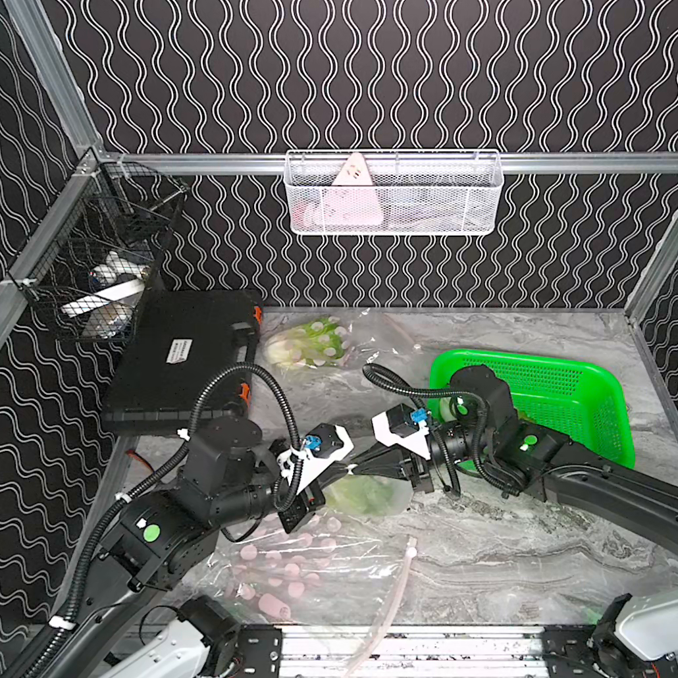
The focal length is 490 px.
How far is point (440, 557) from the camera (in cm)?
85.7
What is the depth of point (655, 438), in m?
1.006
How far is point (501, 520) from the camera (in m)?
0.903
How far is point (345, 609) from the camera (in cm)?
79.0
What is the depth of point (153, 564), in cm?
44.7
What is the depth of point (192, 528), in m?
0.474
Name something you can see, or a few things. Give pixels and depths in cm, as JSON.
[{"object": "white items in black basket", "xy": [116, 284], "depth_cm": 76.7}, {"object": "pink triangular card", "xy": [353, 199], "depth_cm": 88.2}]
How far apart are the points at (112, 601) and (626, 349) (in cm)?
112.3
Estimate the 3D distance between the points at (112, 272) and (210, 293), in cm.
35.8
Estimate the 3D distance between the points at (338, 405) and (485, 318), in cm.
44.0
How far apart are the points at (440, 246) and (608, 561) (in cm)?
72.3
